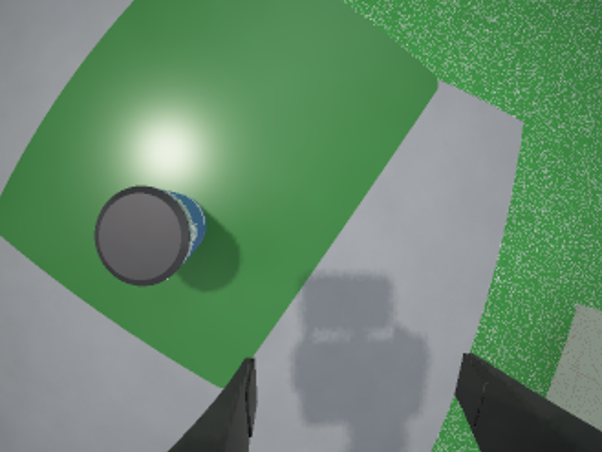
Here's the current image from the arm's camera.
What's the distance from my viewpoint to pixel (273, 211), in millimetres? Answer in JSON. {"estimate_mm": 330}
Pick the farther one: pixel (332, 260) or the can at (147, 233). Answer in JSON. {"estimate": "pixel (332, 260)"}
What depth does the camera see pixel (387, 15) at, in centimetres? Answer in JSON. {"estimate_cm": 112.9}
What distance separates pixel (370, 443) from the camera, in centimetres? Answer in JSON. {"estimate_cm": 36.2}
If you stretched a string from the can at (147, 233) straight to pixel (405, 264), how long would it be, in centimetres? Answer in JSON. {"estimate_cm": 24.9}
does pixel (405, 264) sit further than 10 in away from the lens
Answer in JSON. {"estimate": true}
